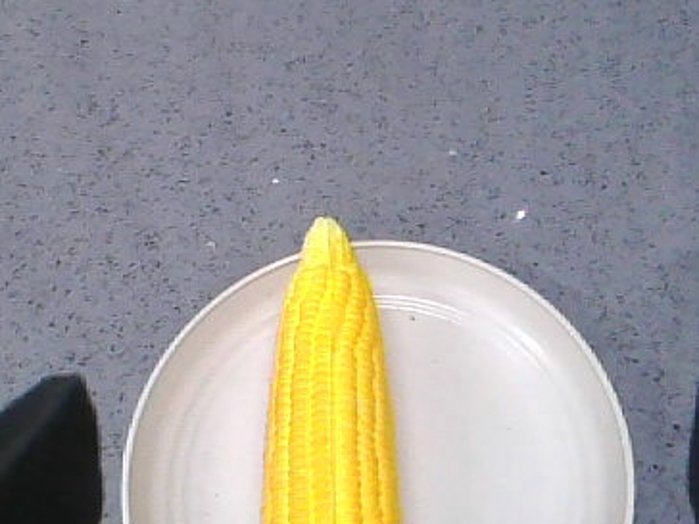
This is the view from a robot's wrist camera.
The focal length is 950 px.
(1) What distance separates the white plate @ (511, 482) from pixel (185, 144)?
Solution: 24.6 cm
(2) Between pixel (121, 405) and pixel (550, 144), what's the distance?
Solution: 25.1 cm
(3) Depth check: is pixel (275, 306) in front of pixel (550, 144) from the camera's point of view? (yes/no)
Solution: yes
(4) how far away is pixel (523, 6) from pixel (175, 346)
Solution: 30.4 cm
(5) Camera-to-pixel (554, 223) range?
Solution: 47.2 cm
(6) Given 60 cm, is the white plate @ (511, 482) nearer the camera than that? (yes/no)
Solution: yes
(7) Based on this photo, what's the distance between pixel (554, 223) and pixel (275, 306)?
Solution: 14.6 cm
